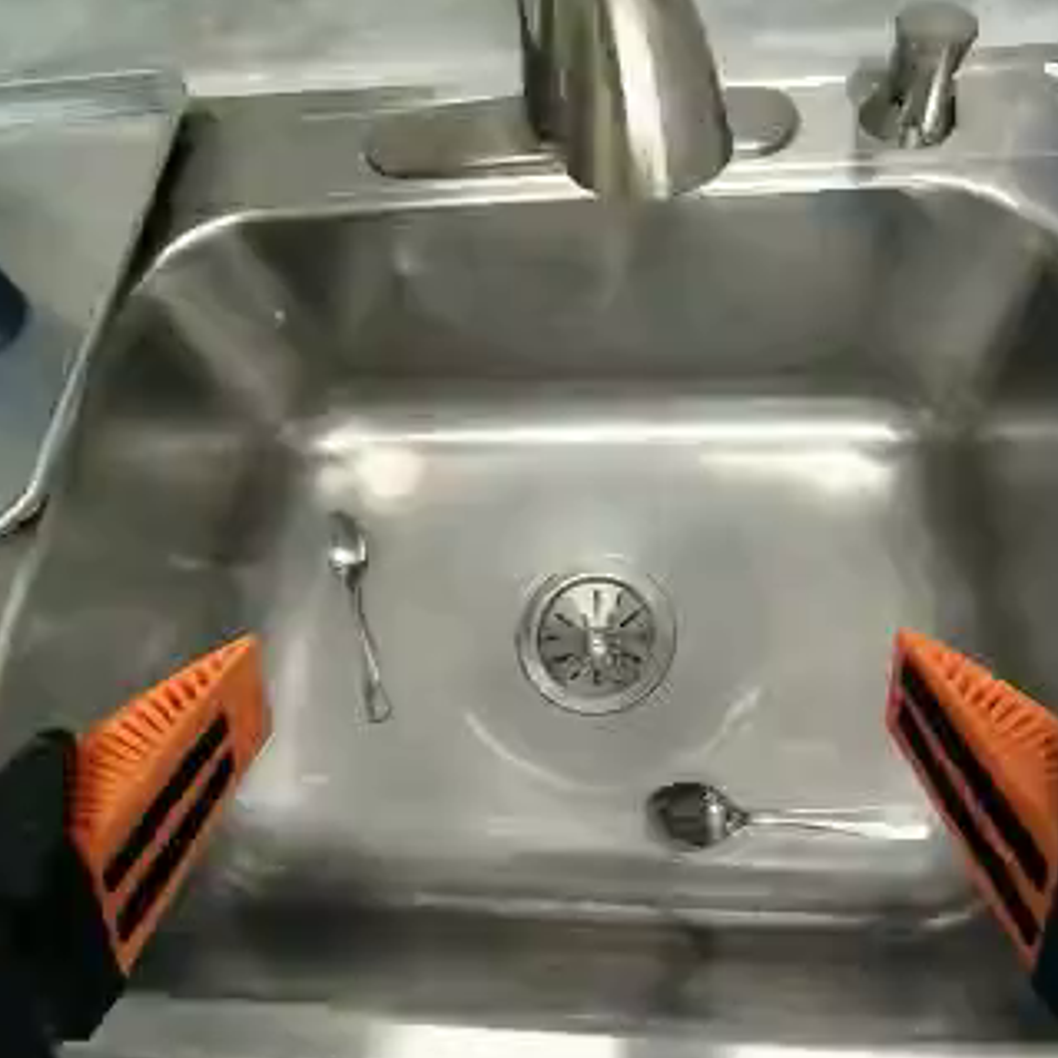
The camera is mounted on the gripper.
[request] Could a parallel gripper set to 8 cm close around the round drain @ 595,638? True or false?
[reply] False.
